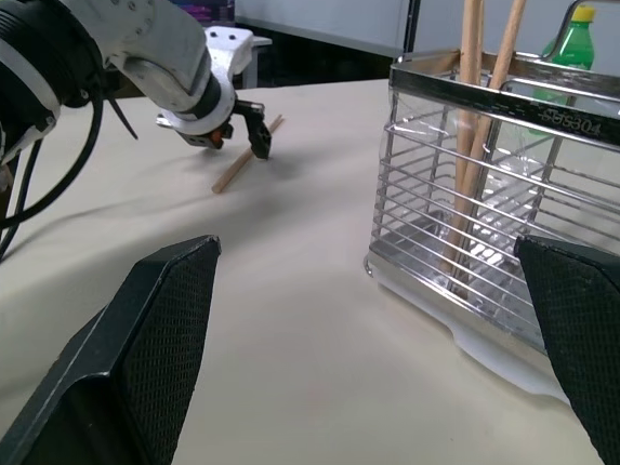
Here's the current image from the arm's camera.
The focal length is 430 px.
Find the loose chopstick and give the pixel. Answer: [246, 156]
